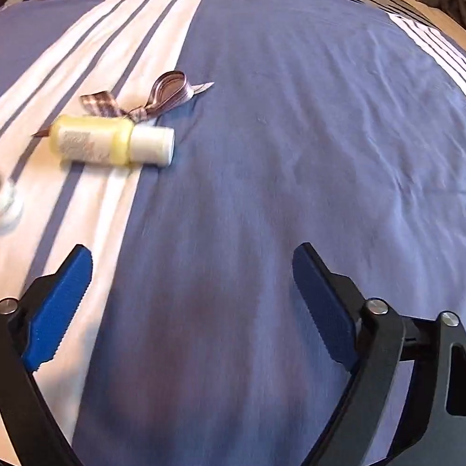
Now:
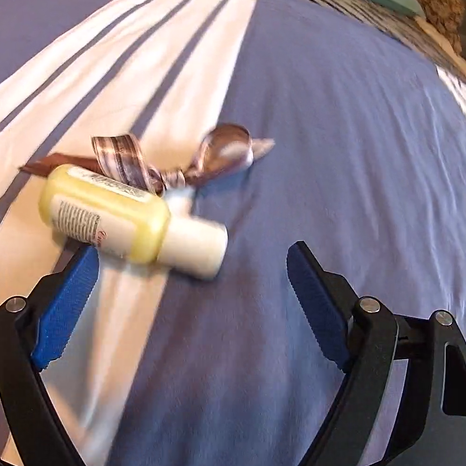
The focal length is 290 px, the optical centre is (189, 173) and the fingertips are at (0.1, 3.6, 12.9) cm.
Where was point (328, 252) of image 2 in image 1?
[261, 145]
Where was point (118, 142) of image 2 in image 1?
[97, 96]
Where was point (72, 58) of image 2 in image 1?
[59, 63]
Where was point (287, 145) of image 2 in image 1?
[226, 85]
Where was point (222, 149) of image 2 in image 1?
[168, 87]
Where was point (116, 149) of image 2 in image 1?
[96, 100]
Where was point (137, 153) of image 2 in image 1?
[111, 100]
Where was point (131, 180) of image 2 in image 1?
[108, 113]
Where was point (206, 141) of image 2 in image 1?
[157, 85]
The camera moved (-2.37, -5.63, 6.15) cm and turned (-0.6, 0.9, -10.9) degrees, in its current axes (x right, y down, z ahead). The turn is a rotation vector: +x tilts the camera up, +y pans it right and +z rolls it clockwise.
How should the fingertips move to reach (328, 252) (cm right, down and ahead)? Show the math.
Same point in image 1: (261, 145)
Lens distortion: too large to triangulate
Depth ≈ 14.0 cm
Right of the camera ≈ 7.5 cm
Down from the camera ≈ 4.3 cm
Offset = (right, down, depth) - fingertips = (7.5, 4.3, 14.0) - (0.1, 3.6, 12.9) = (7.4, 0.7, 1.1) cm
Is that point where the fingertips would close? no
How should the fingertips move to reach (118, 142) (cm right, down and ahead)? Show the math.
Same point in image 1: (97, 96)
Lens distortion: too large to triangulate
Depth ≈ 13.3 cm
Right of the camera ≈ -3.4 cm
Down from the camera ≈ -1.5 cm
Offset = (right, down, depth) - fingertips = (-3.4, -1.5, 13.3) - (0.1, 3.6, 12.9) = (-3.5, -5.1, 0.4) cm
Is that point where the fingertips would close? no
